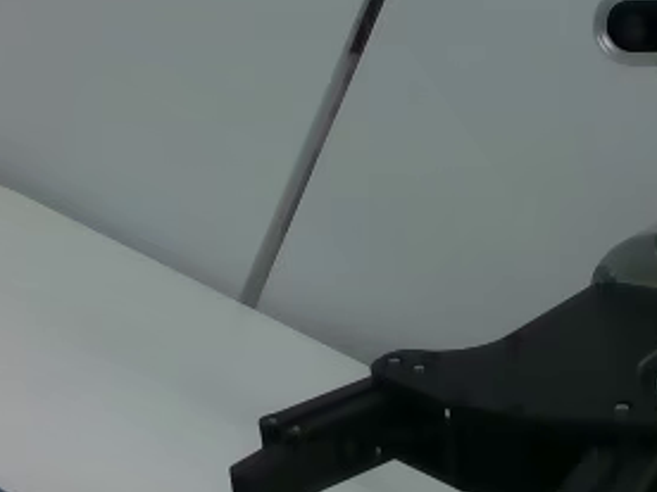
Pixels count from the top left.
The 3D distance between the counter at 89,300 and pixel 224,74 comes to 6.5 inches.
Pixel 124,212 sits 33.9 inches from the camera.
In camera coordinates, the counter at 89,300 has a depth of 29.3 inches.
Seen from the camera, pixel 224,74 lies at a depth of 32.5 inches.
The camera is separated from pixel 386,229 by 32.2 inches.
